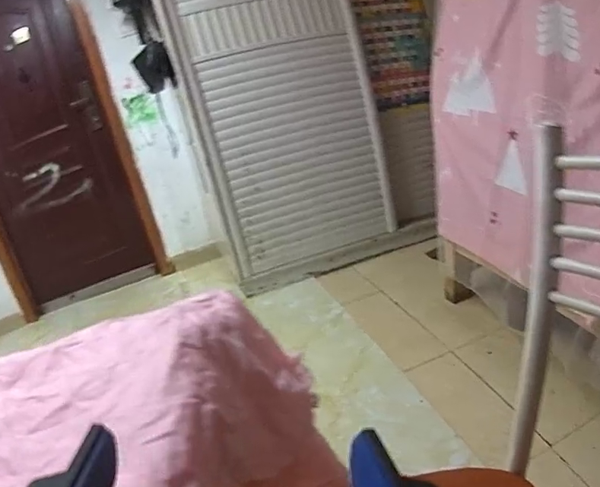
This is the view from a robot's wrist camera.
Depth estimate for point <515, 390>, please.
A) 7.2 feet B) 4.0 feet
B
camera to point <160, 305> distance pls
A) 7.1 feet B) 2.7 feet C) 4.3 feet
A
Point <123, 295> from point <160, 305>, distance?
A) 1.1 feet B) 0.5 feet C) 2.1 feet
A
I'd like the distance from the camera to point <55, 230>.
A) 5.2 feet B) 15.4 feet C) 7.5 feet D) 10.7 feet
C
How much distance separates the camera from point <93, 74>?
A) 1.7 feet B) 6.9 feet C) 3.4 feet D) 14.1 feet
B
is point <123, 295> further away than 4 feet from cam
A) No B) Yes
B
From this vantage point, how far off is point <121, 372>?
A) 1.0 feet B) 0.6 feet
A
